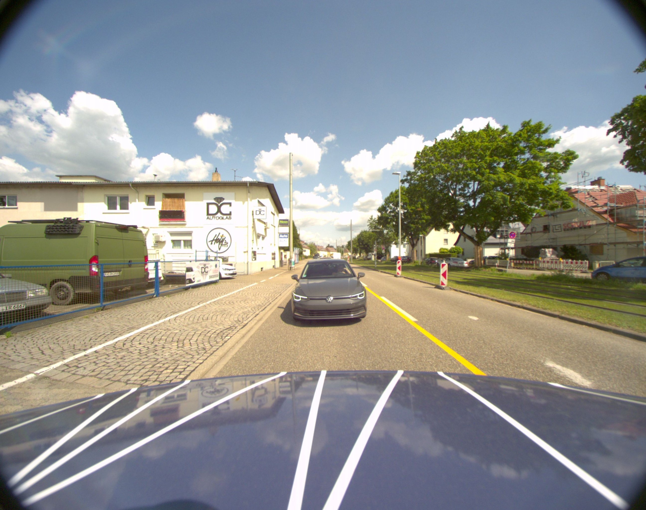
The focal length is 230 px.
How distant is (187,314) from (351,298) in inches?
183

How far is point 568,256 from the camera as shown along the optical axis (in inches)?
999

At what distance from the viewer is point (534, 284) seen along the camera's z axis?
12.9 m

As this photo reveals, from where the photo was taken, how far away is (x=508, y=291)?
10.3 m

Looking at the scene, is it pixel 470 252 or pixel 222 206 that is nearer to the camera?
pixel 222 206

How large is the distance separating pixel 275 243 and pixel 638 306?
82.0 feet

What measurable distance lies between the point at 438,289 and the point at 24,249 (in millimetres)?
14608

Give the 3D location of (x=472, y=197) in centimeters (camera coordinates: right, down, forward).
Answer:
(1768, -708, 2699)

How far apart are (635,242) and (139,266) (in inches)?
1465

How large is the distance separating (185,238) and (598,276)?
27.2 meters

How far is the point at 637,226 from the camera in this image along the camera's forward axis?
2225 centimetres

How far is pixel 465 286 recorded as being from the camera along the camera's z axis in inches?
479

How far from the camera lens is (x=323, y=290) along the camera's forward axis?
5191 mm

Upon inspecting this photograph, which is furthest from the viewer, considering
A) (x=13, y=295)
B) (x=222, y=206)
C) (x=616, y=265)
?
(x=222, y=206)

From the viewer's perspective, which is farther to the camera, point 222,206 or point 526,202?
point 526,202

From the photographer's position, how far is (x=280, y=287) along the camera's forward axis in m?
11.8

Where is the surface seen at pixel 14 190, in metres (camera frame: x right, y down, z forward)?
(-24.52, -5.33, 17.94)

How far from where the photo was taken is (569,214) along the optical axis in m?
27.0

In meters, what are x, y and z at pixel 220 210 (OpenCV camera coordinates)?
(-8.17, -3.68, 17.80)

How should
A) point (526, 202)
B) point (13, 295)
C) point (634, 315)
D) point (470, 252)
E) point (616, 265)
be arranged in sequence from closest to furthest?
1. point (13, 295)
2. point (634, 315)
3. point (616, 265)
4. point (526, 202)
5. point (470, 252)

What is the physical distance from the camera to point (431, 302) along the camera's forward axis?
25.2 feet

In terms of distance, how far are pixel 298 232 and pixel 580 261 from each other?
63.2 metres

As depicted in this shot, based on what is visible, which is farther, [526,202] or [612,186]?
[612,186]
